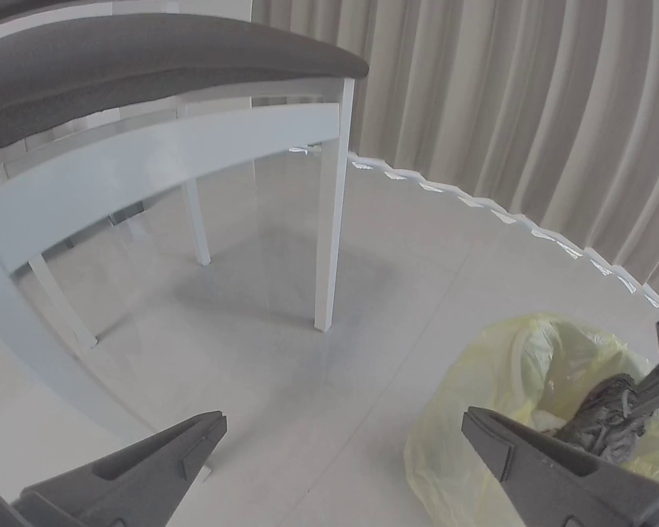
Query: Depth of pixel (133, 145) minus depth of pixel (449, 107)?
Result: -96.4 centimeters
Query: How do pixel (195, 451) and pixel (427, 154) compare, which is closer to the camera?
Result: Pixel (195, 451)
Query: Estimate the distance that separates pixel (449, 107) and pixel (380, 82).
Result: 41.6 centimeters
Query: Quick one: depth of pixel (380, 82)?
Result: 125.2 centimeters
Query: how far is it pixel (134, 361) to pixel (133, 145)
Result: 47.0 centimeters
